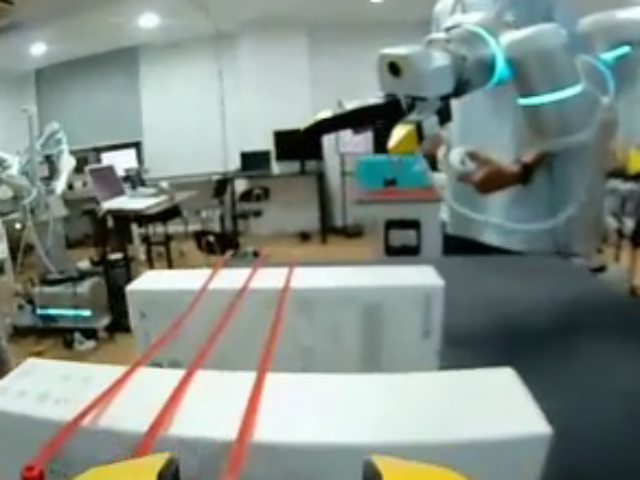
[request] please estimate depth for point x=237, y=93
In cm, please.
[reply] Maybe 513.6 centimetres.
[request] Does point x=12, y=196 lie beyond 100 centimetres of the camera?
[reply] yep
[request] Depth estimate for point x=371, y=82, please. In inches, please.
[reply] I'd say 190.7 inches.
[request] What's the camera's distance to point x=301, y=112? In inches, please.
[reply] About 195.0 inches.
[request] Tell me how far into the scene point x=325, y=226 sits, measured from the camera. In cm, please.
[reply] About 502.3 centimetres from the camera.
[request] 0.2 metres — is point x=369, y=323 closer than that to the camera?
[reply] nope
